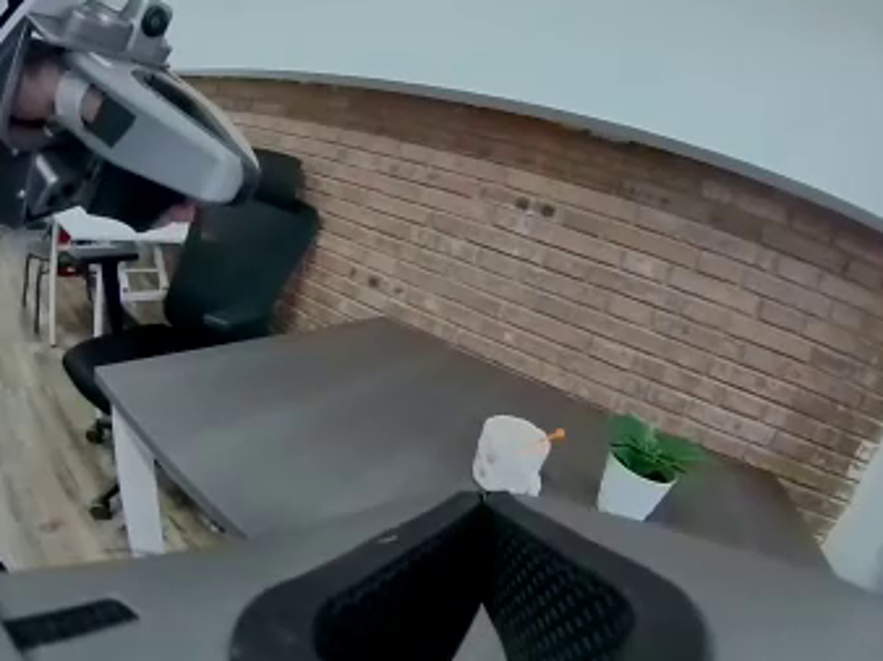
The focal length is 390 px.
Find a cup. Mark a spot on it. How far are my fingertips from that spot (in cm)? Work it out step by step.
Where the fingertips would meet: at (470, 485), depth ≈ 10.7 cm
Cup: at (513, 455), depth ≈ 52.0 cm
Ahead = object depth - fingertip depth = 52.0 - 10.7 = 41.3 cm
Right of the fingertips ≈ 3.2 cm
Down from the fingertips ≈ 16.2 cm
Straight-line distance = √(ahead² + right² + down²) = √(41.3² + 3.2² + 16.2²) = 44.5 cm
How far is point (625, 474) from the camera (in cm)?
52.7
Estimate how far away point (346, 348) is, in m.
0.86
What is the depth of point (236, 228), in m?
1.22
